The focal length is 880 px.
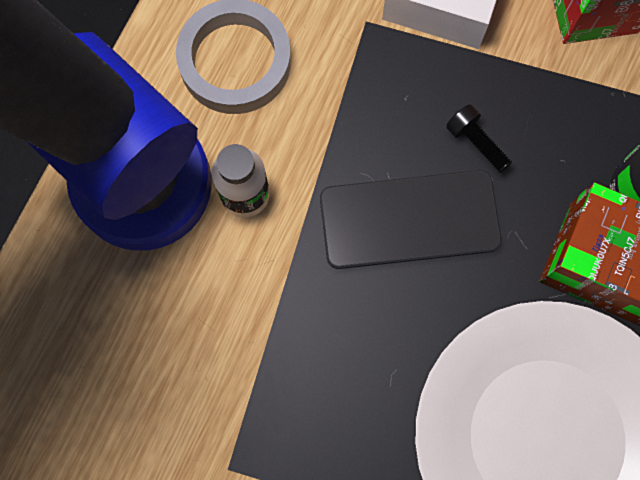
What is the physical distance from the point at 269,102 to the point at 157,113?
21.7cm

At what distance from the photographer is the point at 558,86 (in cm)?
81.8

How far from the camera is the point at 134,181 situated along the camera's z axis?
62.9 cm

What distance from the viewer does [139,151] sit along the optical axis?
598mm

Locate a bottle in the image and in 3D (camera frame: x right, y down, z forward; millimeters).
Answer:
(241, 180), at (-63, -48, 707)

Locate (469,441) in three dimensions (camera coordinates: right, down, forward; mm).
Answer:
(126, 170, 742)

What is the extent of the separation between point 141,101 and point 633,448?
490 mm

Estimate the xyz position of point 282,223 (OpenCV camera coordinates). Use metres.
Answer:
(-0.034, -0.015, 0.790)

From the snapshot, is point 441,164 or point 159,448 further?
point 441,164

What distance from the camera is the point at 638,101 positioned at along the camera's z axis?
81.4 centimetres

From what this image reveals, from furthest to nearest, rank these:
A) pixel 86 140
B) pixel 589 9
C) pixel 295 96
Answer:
pixel 295 96 > pixel 589 9 > pixel 86 140

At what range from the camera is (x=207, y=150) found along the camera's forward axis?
805mm

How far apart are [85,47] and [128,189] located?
0.125m

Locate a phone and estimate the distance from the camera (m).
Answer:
[409,219], 0.781 m

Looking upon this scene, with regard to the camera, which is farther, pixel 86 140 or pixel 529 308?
pixel 529 308

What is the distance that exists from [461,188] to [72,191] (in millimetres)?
342

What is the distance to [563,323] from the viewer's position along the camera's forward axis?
2.466 feet

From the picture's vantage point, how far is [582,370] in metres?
0.755

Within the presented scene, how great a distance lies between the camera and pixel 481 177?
790 millimetres
